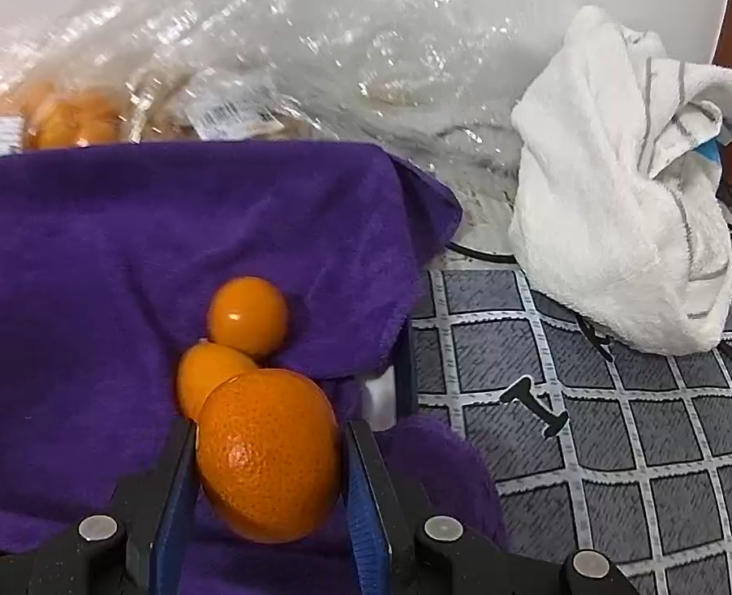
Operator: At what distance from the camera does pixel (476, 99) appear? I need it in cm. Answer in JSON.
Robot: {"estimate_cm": 32.2}
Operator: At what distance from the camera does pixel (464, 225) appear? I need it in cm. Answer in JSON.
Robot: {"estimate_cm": 27.3}
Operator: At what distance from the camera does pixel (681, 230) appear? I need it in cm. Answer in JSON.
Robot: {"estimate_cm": 18.5}
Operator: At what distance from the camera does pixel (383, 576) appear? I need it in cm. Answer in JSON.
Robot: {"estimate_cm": 7.3}
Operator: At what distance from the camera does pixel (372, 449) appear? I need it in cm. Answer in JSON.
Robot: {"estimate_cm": 10.6}
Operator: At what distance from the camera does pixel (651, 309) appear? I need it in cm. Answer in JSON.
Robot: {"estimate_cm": 19.2}
